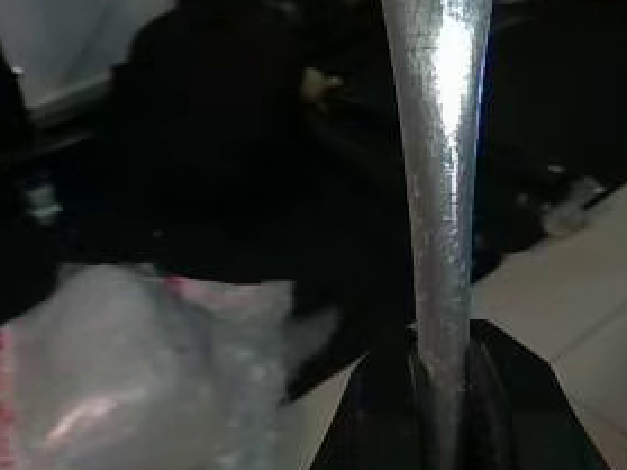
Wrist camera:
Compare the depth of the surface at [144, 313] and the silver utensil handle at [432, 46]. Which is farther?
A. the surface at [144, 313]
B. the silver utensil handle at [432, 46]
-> A
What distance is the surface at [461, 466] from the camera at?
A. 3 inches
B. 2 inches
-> A
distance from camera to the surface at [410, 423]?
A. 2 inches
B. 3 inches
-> B
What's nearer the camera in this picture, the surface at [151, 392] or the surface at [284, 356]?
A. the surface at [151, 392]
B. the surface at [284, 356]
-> A
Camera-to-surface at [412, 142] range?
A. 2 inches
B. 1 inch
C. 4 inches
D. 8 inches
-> C
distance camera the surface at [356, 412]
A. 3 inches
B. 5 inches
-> A
